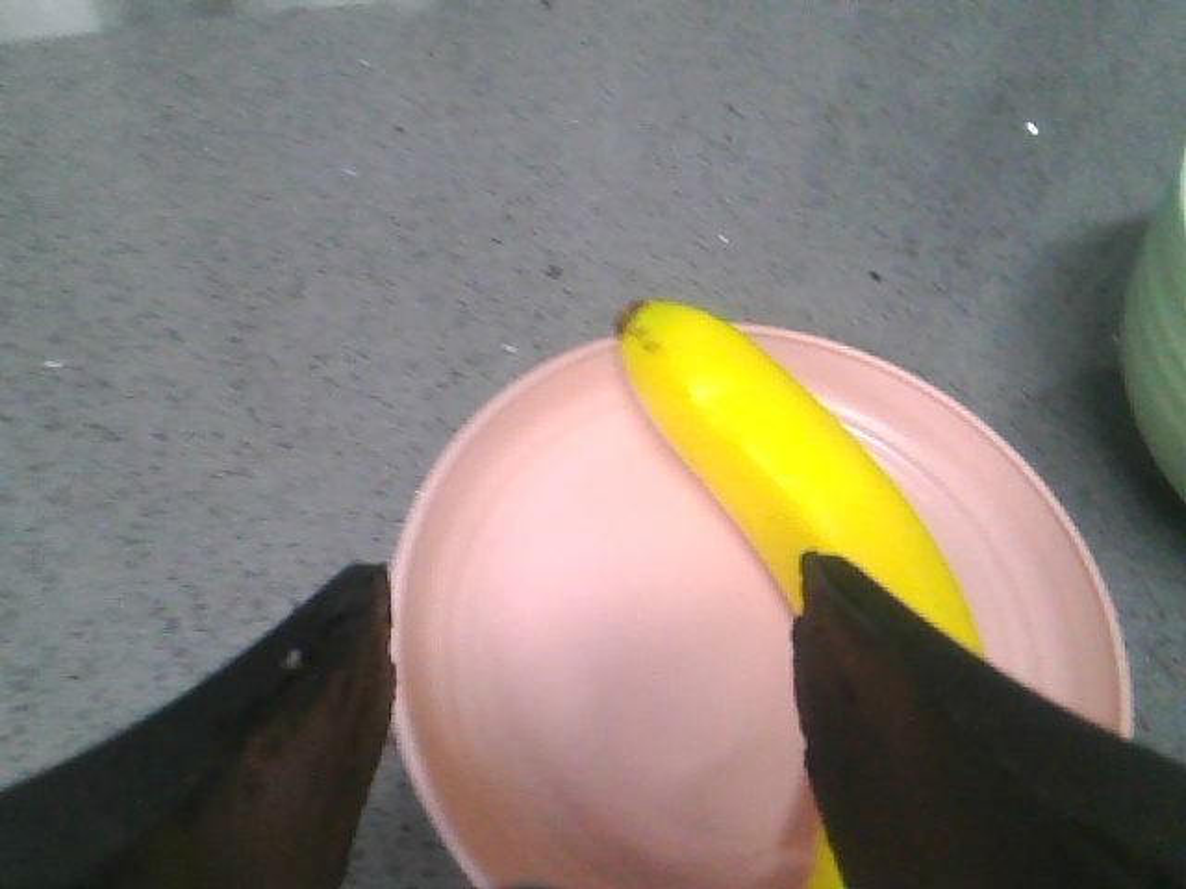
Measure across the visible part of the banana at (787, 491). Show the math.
Physical size ≈ 4.1 cm
Edges: (740, 527), (856, 441)
Size in the image = √((856 − 740)² + (527 − 441)²) = 144 px
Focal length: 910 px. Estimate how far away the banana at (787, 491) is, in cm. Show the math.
Distance = focal length × physical size / size in the image = 910 × 4.1 / 144 = 25.9 cm
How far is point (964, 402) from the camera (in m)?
0.34
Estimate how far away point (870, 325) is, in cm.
35.5
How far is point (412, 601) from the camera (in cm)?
24.7
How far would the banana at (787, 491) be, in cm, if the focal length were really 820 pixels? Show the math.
Distance = focal length × physical size / size in the image = 820 × 4.1 / 144 = 23.3 cm
